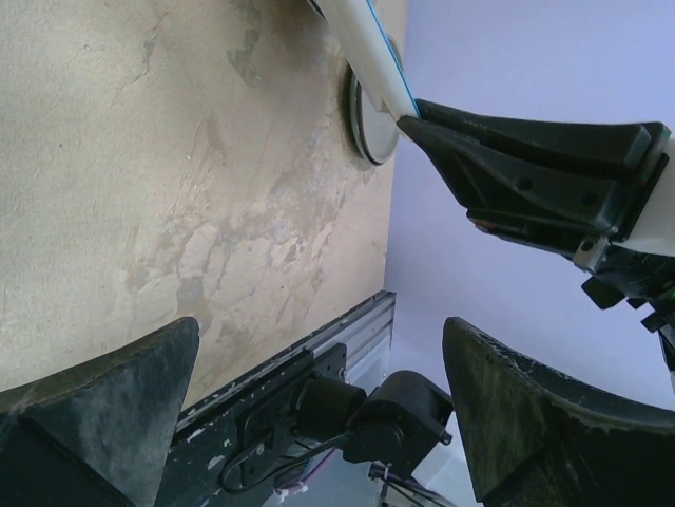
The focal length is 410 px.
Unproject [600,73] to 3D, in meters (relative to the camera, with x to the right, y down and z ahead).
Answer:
(0.334, -0.237, 0.525)

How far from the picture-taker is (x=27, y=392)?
0.260 ft

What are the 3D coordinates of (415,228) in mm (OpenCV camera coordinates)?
(115, -45, 657)

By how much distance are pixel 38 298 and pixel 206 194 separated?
0.120 m

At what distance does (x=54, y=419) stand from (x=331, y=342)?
43.1cm

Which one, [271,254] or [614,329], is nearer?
[271,254]

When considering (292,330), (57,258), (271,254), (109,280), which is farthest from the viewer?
(292,330)

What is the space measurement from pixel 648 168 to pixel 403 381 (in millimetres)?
270

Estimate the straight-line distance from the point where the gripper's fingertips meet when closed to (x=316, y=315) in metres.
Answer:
0.317

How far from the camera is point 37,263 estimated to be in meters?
0.190

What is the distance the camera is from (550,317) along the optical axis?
59.2 cm

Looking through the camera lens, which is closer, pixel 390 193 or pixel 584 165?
pixel 584 165

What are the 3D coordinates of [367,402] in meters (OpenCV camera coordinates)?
(0.022, 0.132, 0.371)

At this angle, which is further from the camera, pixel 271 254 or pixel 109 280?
pixel 271 254

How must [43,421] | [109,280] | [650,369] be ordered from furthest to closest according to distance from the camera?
1. [650,369]
2. [109,280]
3. [43,421]

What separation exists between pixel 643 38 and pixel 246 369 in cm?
60.4

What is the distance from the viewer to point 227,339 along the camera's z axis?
1.067 feet

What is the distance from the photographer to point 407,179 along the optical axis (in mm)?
644

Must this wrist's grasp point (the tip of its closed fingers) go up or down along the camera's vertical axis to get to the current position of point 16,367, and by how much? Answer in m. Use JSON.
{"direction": "down", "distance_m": 0.026}

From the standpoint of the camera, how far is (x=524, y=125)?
223 millimetres

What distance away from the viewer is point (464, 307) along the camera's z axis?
2.116ft

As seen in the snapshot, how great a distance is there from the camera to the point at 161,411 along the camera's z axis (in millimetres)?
116

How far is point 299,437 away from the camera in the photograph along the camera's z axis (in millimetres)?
417

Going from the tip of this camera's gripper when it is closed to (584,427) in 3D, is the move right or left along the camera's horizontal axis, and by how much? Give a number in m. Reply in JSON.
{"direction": "right", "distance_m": 0.046}

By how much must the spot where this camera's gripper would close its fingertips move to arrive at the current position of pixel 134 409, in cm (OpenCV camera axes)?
(-4.4, 1.3, -4.7)

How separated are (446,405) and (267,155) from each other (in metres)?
0.280

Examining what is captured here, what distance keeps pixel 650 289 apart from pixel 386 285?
44.5 centimetres
